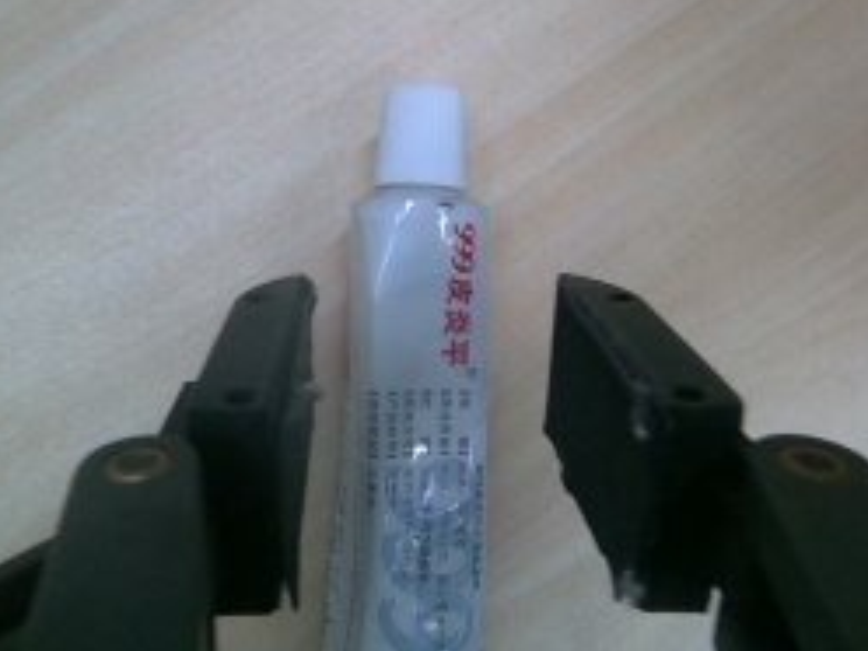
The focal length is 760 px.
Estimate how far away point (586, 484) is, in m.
0.090
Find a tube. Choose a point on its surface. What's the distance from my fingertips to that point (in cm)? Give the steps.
Where the fingertips would meet: pixel (425, 341), depth ≈ 11.4 cm
Tube: pixel (404, 614), depth ≈ 10.8 cm
Ahead = object depth − fingertip depth = 10.8 − 11.4 = -0.6 cm
Right of the fingertips ≈ -0.3 cm
Down from the fingertips ≈ 3.9 cm
Straight-line distance = √(ahead² + right² + down²) = √((-0.6)² + (-0.3)² + 3.9²) = 4.0 cm
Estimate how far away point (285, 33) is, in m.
0.134
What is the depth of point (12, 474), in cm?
12.6
